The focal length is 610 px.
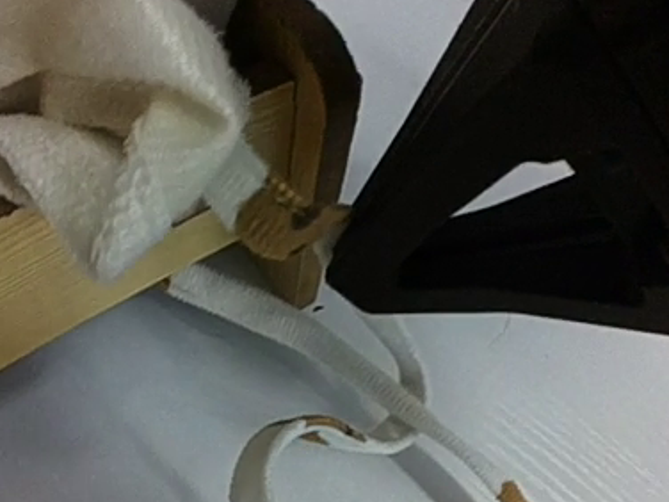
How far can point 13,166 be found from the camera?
0.088 meters

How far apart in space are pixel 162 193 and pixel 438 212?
4.2cm

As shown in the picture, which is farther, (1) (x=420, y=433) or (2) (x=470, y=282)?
(1) (x=420, y=433)

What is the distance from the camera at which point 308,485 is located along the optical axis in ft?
0.582

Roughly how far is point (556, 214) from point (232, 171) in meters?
0.060

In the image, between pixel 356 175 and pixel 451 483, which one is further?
pixel 356 175

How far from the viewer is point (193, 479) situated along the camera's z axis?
6.85 inches

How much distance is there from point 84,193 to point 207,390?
11.6 cm

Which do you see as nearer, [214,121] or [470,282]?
[214,121]

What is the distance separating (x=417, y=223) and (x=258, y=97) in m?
0.047

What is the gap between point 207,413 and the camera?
185 mm

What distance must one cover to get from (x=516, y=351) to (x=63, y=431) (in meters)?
0.158

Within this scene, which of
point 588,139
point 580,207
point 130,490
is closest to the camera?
point 588,139

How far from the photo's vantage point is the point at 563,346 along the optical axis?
212 mm

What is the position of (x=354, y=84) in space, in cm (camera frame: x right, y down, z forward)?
(0.4, -3.5, 12.4)

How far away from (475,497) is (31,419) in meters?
0.148

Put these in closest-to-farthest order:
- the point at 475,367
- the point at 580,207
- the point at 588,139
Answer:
the point at 588,139
the point at 580,207
the point at 475,367

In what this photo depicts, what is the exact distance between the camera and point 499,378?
0.203 meters

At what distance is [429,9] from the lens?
0.299 meters

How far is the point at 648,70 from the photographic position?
0.196 feet

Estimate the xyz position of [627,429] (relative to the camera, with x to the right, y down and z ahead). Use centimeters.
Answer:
(10.8, 6.4, 19.8)

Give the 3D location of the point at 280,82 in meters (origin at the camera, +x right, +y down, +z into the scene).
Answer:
(-0.011, -0.035, 0.124)

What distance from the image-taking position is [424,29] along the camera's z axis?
290mm
